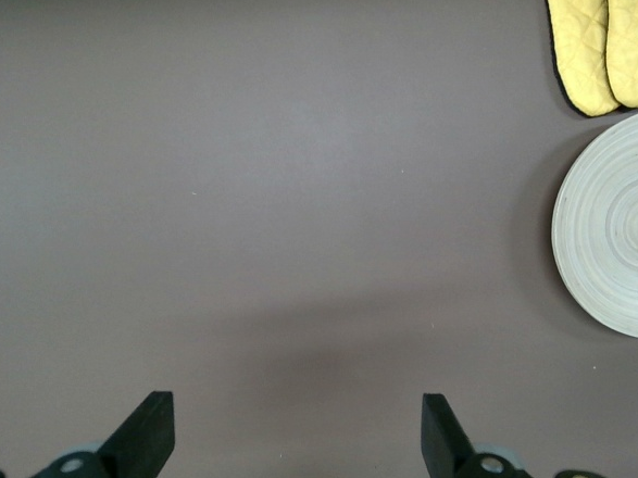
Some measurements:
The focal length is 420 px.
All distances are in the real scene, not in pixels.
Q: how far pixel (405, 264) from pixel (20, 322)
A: Around 54 cm
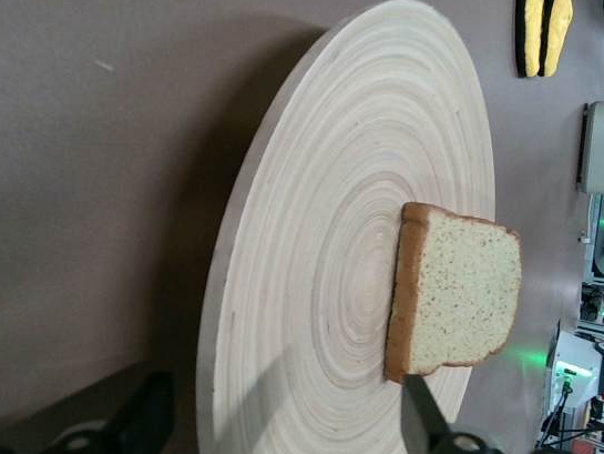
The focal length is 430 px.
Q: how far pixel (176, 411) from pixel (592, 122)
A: Around 127 cm
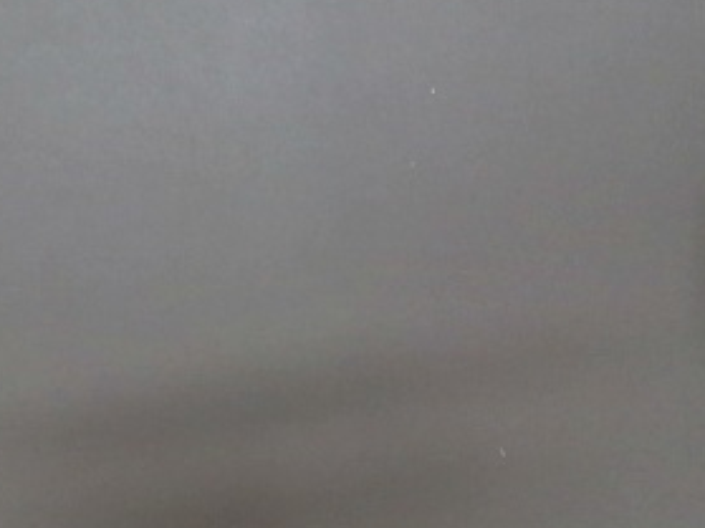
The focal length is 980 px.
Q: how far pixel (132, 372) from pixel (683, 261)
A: Around 32 cm
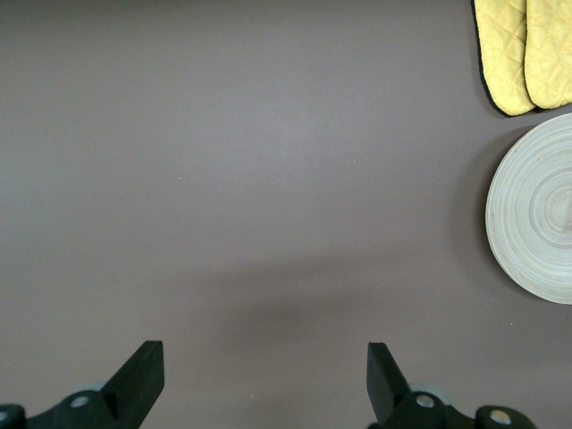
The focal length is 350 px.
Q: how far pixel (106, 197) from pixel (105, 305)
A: Around 18 cm
